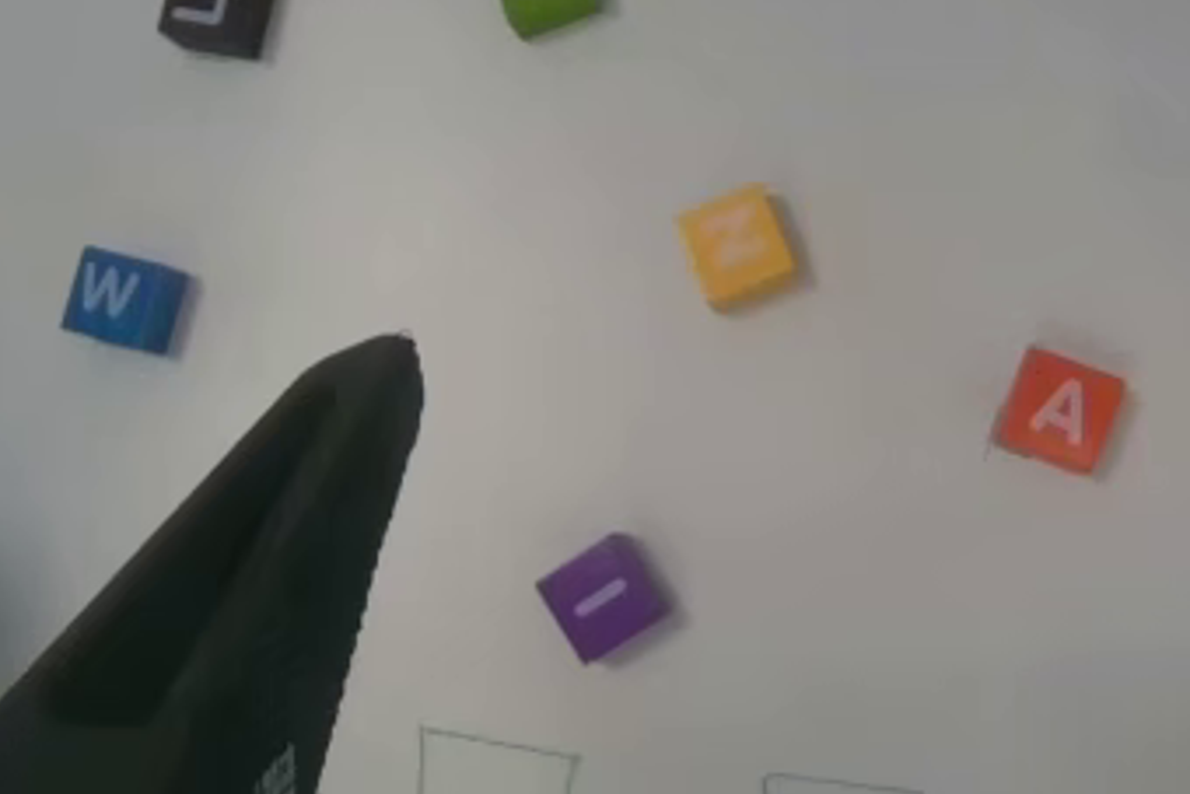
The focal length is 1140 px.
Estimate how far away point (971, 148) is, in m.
0.359
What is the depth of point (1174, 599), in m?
0.340
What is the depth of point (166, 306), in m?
0.376
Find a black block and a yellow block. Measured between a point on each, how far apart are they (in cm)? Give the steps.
Black block: pixel (215, 19), depth ~ 37.4 cm
Yellow block: pixel (736, 239), depth ~ 34.8 cm
Gap across the image ~ 19.0 cm
Depth gap = 37.4 - 34.8 = 2.6 cm
Total distance = sqrt(gap across the image**2 + depth gap**2) = sqrt(19.0**2 + 2.6**2) = 19.2 cm
